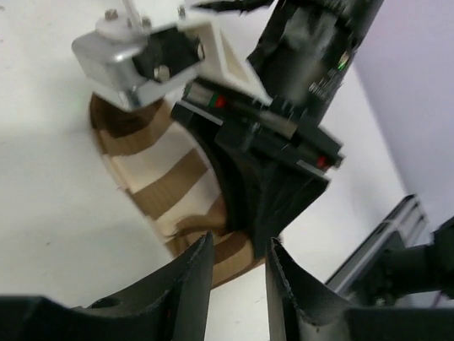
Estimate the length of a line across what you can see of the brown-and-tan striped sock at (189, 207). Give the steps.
Real size ≈ 14.2 cm
Edges: (116, 107), (239, 275)
Apparent size = sqrt((239 - 116)^2 + (275 - 107)^2) = 208 px
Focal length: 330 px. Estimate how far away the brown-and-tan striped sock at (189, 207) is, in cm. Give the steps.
Distance = focal length * real size / apparent size = 330 * 14.2 / 208 = 22.5 cm
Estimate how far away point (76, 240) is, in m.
0.19
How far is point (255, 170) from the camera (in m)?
0.18
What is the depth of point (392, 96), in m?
0.66
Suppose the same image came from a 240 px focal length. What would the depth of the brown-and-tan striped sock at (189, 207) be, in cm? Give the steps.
Distance = focal length * real size / apparent size = 240 * 14.2 / 208 = 16.4 cm
